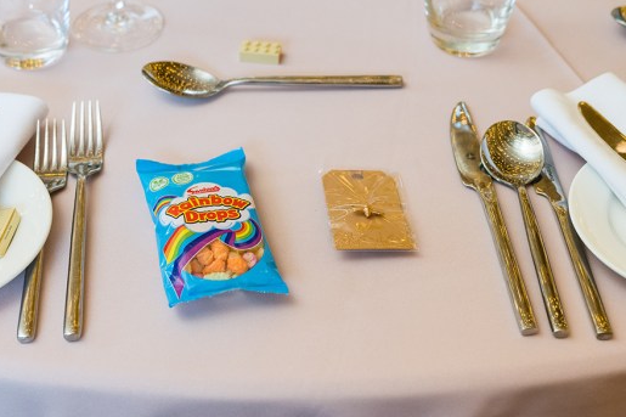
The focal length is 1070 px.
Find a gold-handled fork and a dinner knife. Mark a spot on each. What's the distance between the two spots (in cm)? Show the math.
Gold-handled fork: at (80, 169), depth: about 69.3 cm
Dinner knife: at (491, 209), depth: about 66.4 cm
Difference in the image plane: about 26.1 cm
Depth difference = 69.3 - 66.4 = 2.9 cm
Total distance = sqrt(difference in the image plane^2 + depth difference^2) = sqrt(26.1^2 + 2.9^2) = 26.3 cm
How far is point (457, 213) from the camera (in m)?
0.668
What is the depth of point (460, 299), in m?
0.619
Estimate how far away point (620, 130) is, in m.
0.709
